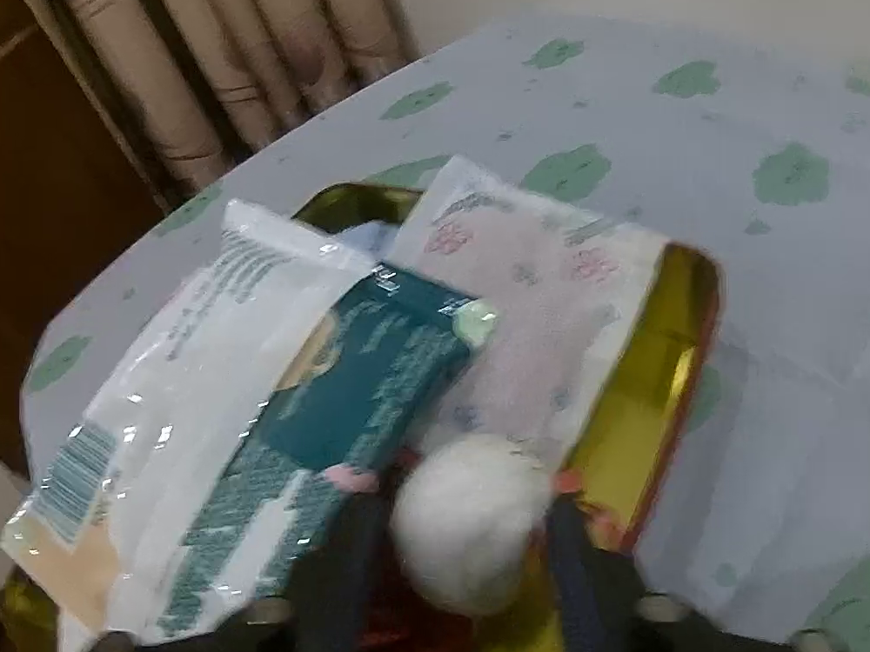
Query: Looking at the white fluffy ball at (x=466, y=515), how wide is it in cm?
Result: It's about 2.9 centimeters across.
